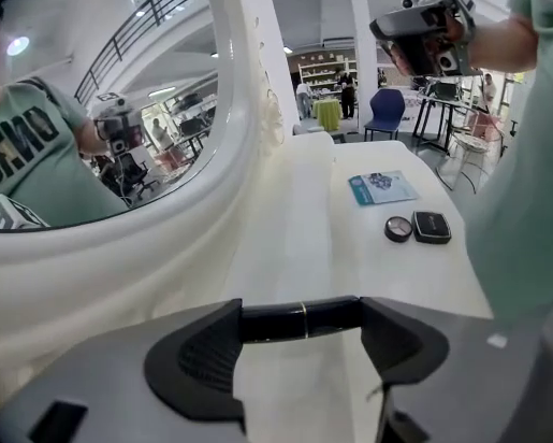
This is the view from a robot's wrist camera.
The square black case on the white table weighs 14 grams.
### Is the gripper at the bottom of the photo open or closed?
Closed

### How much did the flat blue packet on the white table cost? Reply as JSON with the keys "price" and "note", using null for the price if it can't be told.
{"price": null, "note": "The price can't be told from the photo."}

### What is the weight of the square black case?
14 grams

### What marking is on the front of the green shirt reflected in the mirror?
Large dark lettering

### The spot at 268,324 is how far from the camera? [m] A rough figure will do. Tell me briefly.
I'd estimate 0.10 m.

